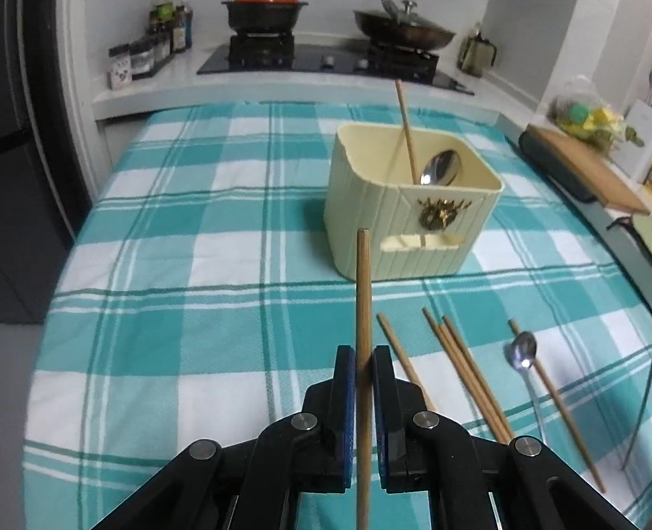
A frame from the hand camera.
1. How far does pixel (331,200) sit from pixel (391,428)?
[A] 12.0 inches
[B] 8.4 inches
A
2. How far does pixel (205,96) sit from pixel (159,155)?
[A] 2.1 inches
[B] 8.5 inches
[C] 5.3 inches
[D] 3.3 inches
B
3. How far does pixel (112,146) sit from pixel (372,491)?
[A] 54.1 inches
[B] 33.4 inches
B
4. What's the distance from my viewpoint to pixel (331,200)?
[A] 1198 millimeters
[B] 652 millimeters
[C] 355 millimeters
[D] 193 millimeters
C
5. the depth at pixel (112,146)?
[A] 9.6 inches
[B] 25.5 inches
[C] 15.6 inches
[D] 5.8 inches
B
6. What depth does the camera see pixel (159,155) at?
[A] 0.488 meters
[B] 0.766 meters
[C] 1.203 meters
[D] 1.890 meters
A
